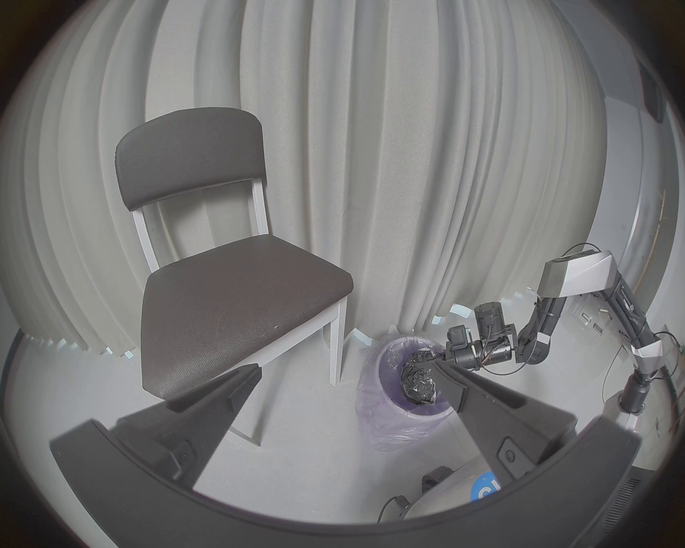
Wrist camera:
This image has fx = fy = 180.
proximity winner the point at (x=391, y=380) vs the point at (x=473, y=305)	The point at (x=391, y=380).
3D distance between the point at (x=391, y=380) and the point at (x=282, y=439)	36.5 cm.
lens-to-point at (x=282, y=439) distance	41.6 cm.
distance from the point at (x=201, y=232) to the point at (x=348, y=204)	43.5 cm.
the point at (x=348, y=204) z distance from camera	42.0 cm.
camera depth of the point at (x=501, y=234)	66.7 cm.
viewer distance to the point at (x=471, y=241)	64.7 cm.
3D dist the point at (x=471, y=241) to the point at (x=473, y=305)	44.3 cm.
